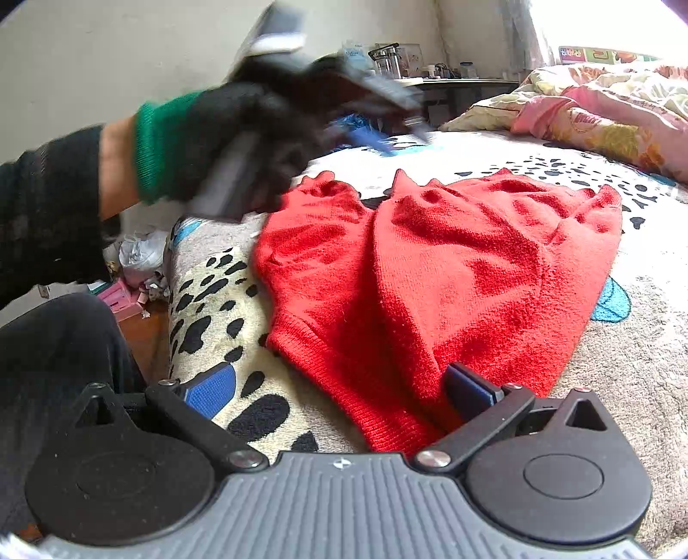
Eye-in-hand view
### Give me the range from the camera to the red sweater at [451, 267]. [inches] Leave out the unit.
7.9

### What's the depth of pixel [423, 22] in this frame? [inches] Leave out the unit.
63.4

